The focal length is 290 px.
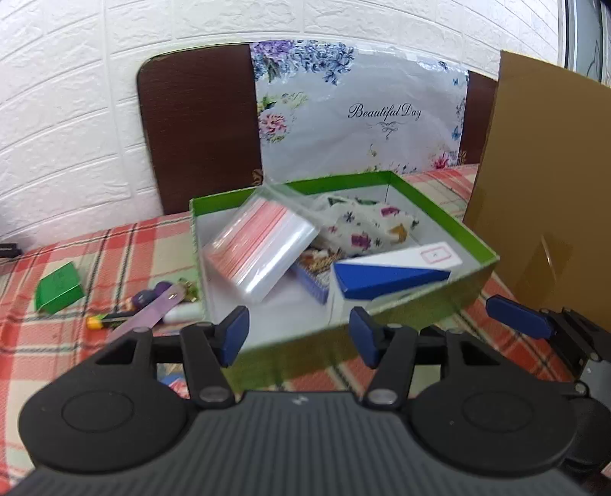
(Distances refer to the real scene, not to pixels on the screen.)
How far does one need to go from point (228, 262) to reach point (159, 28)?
0.341m

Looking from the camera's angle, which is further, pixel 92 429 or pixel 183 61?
pixel 183 61

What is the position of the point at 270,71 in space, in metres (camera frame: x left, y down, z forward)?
(0.039, -0.251, 0.353)

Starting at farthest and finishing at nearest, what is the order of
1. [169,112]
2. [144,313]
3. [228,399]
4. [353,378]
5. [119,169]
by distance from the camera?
[119,169] > [169,112] > [144,313] > [353,378] > [228,399]

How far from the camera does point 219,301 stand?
27.9cm

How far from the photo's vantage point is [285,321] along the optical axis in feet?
0.862

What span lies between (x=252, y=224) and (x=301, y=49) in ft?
0.917

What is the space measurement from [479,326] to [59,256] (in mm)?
577

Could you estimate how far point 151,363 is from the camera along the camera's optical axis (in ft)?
0.241

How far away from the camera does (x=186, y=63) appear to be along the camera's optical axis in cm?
31.1

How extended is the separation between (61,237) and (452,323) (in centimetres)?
60.0

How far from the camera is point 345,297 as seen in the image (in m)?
0.201

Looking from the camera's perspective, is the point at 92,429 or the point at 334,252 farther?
the point at 334,252

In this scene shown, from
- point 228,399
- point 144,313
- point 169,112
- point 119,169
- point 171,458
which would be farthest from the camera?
point 119,169

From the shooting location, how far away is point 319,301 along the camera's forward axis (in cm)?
28.1

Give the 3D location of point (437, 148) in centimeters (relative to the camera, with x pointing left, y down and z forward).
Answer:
(-30.6, -21.7, 54.7)

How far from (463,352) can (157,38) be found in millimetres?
460

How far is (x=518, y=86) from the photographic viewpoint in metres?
0.210

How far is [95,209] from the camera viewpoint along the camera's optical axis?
386 millimetres

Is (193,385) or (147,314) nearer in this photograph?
(193,385)

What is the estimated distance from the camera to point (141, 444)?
4.1 cm

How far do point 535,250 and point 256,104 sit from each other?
412 mm

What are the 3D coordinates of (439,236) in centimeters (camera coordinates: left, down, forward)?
(-17.2, -1.2, 31.6)
